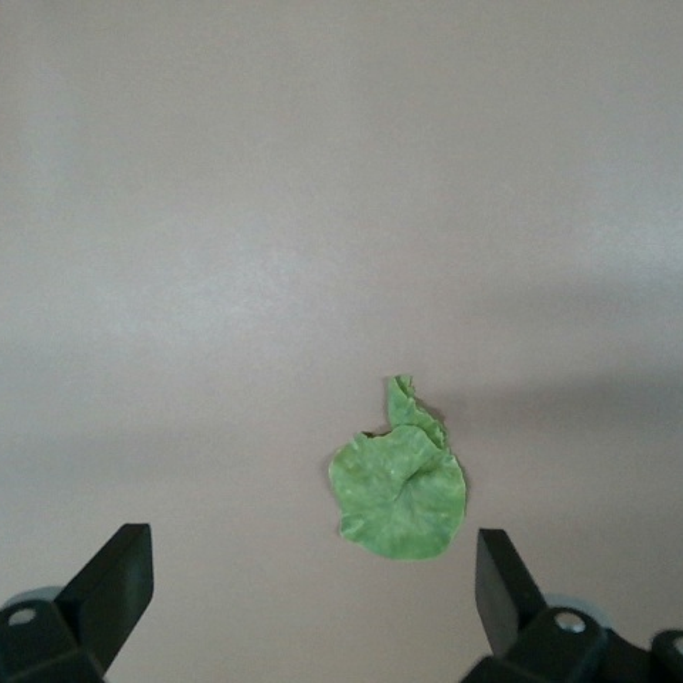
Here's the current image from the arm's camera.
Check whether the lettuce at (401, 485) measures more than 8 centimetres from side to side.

yes

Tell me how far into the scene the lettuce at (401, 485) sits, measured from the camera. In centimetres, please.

42.1 centimetres.

